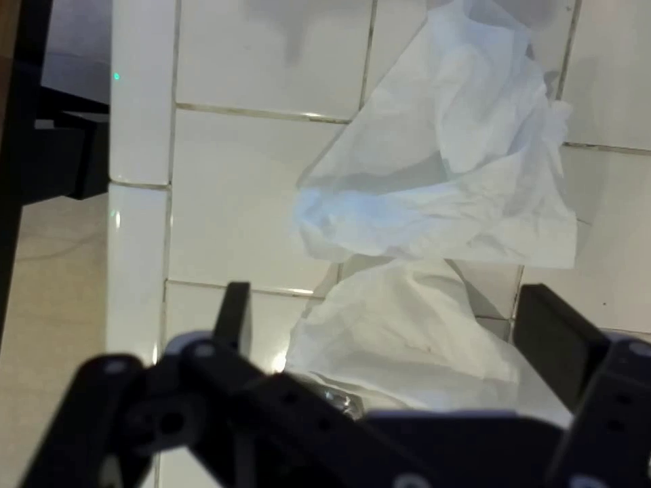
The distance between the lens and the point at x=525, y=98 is 26.2 centimeters.
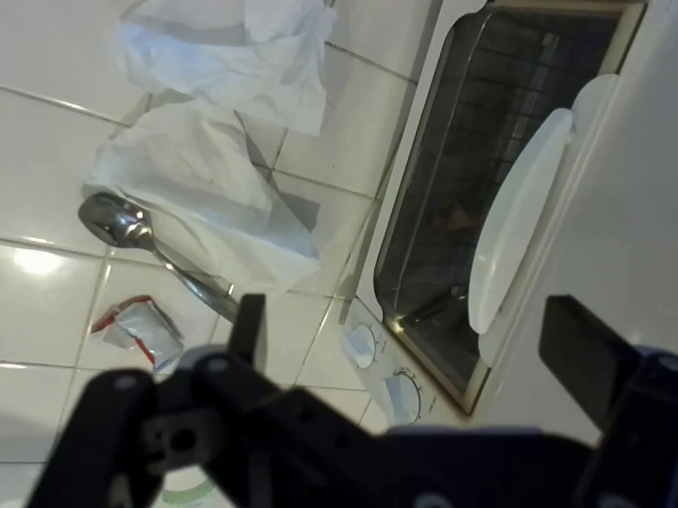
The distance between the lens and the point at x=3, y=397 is 43.4 centimeters.
